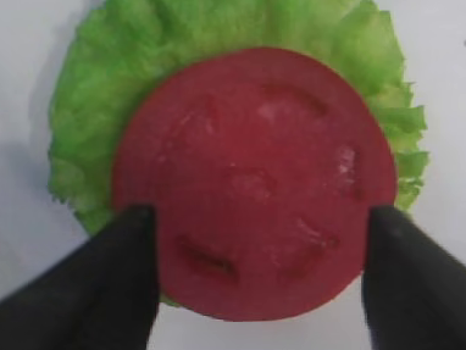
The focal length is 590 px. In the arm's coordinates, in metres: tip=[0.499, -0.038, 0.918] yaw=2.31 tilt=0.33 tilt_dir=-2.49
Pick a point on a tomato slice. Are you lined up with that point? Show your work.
Tomato slice: at (253, 181)
Where the gripper would land: (257, 205)
Offset right in the image ~ -0.002 m
Offset up in the image ~ 0.007 m
Image right, in the arm's axes = (cos(yaw), sin(yaw)) = (cos(2.31), sin(2.31)) = (-0.674, 0.739)
Image up, in the arm's axes = (-sin(yaw), cos(yaw)) = (-0.739, -0.674)
Move = offset right * image right + offset up * image up = -0.002 * (-0.674, 0.739) + 0.007 * (-0.739, -0.674) = (-0.004, -0.006) m
Goal = tip + move = (0.499, -0.038) + (-0.004, -0.006) = (0.495, -0.044) m
Distance to move = sqrt((-0.004)**2 + (-0.006)**2) = 0.007 m
Lined up (within 0.02 m)? 0.007 < 0.02, so yes
